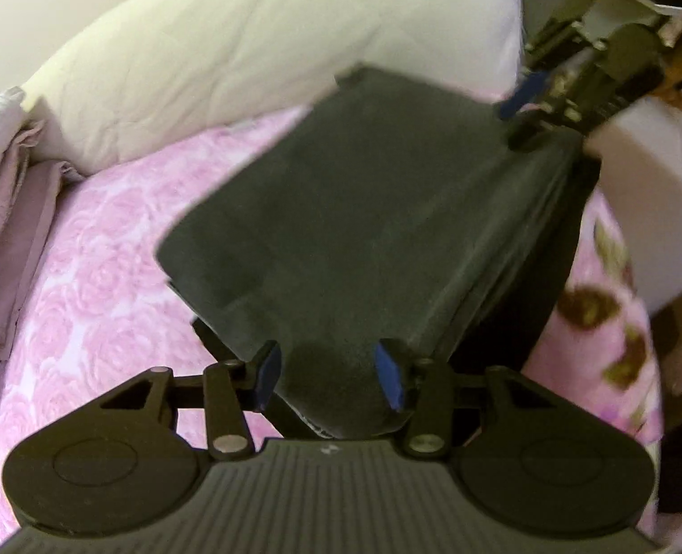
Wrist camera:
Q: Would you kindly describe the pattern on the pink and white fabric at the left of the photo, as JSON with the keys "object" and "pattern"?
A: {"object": "pink and white fabric", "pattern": "roses"}
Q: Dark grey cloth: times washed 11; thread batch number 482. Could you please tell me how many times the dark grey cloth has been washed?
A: The dark grey cloth has been washed 11 times.
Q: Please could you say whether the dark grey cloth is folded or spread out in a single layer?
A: The dark grey cloth is folded.
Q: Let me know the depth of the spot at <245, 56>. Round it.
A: 0.35 m
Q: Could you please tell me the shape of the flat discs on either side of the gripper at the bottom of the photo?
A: Round
